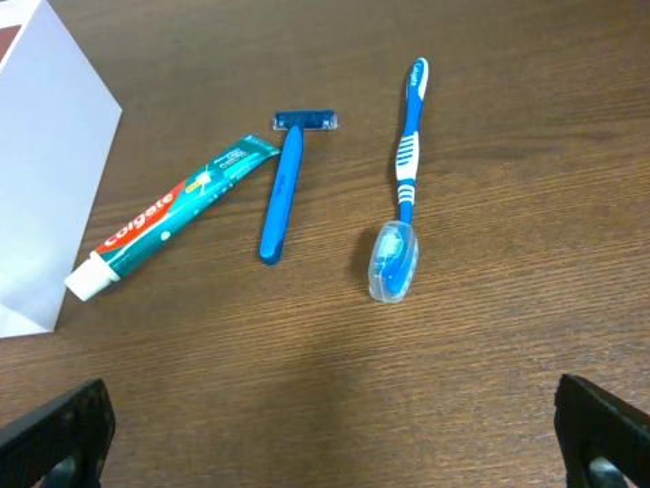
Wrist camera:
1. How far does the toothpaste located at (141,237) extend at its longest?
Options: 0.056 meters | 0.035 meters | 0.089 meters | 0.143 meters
0.143 meters
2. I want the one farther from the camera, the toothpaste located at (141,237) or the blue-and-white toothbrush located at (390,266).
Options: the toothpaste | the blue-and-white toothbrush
the toothpaste
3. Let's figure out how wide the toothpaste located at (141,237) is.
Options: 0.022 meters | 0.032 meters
0.022 meters
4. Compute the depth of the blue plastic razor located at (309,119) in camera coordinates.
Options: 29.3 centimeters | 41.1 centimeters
29.3 centimeters
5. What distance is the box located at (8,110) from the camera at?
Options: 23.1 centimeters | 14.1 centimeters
23.1 centimeters
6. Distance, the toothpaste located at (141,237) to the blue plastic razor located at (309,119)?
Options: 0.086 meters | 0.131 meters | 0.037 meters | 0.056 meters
0.131 meters
